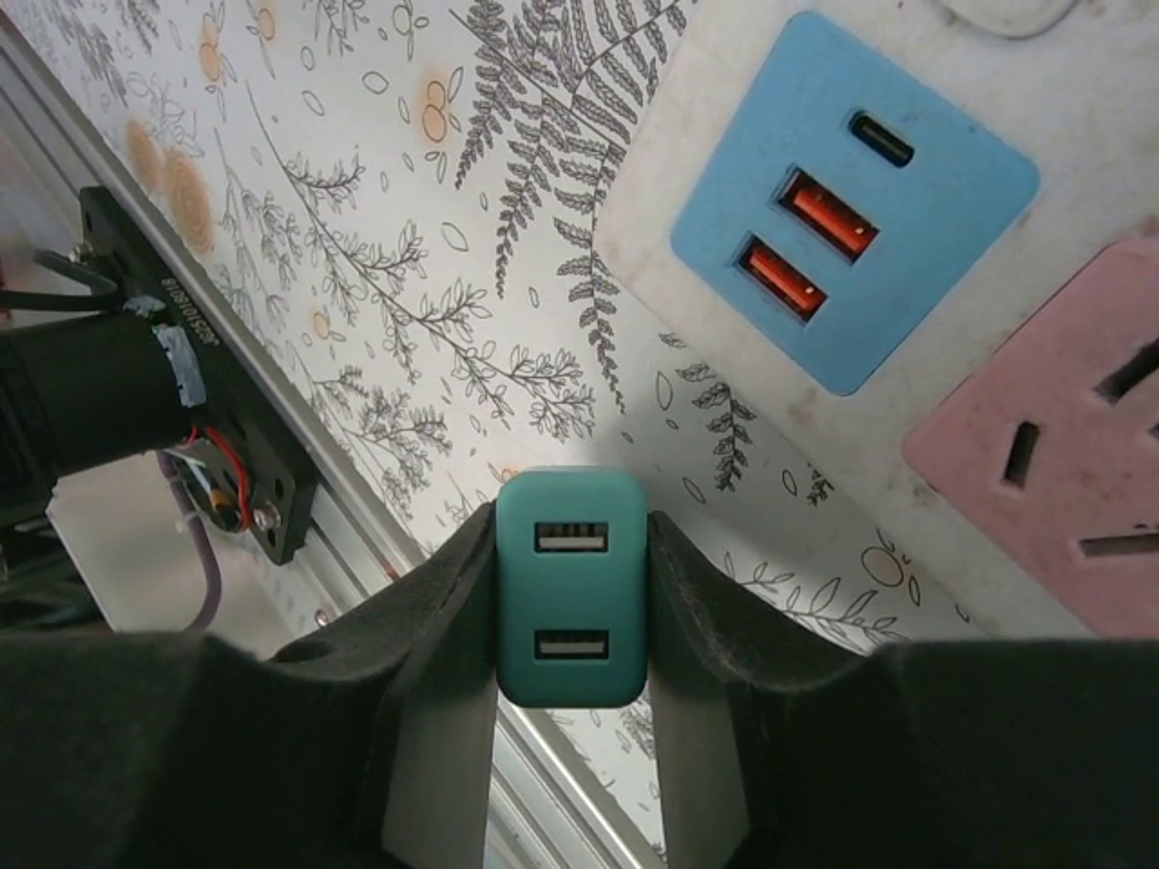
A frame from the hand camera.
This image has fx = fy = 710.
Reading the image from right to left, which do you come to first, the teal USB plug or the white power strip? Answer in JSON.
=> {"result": "the white power strip"}
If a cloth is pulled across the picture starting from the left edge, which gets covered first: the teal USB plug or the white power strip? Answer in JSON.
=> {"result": "the teal USB plug"}
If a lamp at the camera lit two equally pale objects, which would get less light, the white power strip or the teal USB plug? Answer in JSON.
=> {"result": "the teal USB plug"}
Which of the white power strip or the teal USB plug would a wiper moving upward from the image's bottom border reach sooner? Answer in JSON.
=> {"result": "the teal USB plug"}
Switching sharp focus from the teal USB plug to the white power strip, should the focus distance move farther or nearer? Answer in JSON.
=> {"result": "nearer"}
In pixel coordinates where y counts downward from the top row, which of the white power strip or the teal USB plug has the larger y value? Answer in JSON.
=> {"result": "the teal USB plug"}
